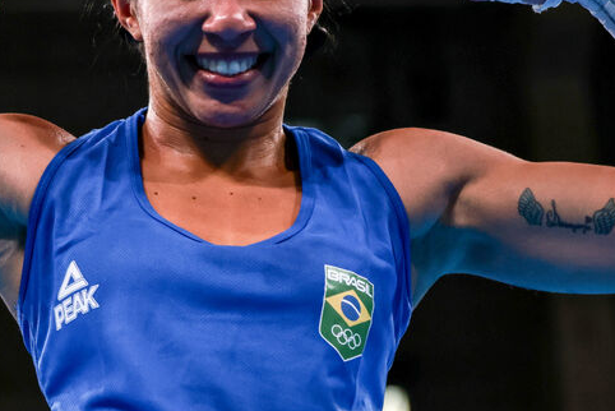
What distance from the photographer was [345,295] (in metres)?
1.88

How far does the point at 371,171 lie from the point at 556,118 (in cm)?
654

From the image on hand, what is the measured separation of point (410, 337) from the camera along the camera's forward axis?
29.4ft

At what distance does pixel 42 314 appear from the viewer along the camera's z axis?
192 centimetres

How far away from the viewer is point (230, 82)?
2001mm

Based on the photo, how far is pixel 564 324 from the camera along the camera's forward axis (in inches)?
331

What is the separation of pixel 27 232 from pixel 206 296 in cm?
34

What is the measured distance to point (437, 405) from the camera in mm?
8875

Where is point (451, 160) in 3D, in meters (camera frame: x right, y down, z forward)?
(0.21, -0.07, 2.16)

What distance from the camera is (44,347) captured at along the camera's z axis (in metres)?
1.90

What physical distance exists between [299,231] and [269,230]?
0.06 m

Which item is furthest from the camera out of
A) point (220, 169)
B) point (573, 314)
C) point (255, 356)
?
point (573, 314)

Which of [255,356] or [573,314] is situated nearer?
[255,356]

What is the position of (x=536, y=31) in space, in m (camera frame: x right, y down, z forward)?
(1.33, -1.02, 8.56)

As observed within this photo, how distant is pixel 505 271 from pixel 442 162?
19cm

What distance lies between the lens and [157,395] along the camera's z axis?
1.74m

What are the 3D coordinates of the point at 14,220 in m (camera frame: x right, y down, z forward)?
(-0.42, 0.02, 2.04)

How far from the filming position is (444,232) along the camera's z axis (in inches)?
84.5

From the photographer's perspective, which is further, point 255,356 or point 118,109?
point 118,109

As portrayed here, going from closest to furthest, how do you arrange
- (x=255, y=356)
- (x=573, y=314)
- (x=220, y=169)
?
(x=255, y=356) → (x=220, y=169) → (x=573, y=314)

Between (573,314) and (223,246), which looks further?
(573,314)

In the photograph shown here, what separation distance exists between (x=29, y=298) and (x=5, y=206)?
0.16 metres

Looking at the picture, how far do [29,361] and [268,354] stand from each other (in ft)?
22.5
